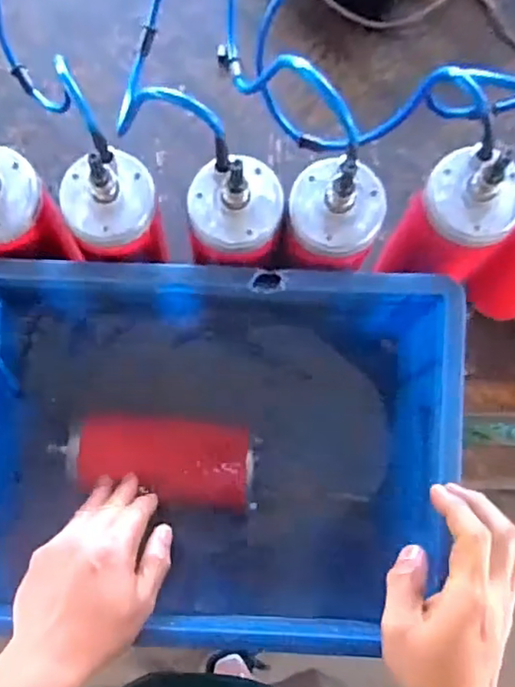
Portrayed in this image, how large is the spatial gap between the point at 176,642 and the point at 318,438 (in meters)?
0.225

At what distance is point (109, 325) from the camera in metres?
0.536

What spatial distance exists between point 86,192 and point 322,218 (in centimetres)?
18.1

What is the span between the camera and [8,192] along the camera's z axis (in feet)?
1.575

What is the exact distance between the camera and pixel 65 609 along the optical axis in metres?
0.384

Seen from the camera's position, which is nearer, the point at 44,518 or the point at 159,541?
the point at 159,541

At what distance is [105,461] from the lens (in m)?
0.575

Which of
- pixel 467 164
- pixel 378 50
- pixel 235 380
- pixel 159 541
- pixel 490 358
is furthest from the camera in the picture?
pixel 378 50

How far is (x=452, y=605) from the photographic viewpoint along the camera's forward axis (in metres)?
0.376

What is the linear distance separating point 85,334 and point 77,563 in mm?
212

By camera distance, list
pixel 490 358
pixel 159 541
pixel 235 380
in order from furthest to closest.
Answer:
pixel 490 358
pixel 235 380
pixel 159 541

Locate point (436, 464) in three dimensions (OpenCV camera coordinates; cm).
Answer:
(14.0, 9.8, 48.1)

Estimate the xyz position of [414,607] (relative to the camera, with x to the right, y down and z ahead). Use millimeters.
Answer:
(107, 180, 392)

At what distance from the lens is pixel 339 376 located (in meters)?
0.546

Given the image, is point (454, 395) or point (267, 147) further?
point (267, 147)

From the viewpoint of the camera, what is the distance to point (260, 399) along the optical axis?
1.896ft

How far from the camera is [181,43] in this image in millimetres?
731

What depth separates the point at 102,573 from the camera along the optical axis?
1.291 feet

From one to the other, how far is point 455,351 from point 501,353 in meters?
0.187

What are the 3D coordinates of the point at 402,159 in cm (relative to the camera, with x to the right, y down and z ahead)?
(14.9, -18.5, 71.5)

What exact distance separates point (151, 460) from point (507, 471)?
391mm

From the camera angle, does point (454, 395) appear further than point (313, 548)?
No
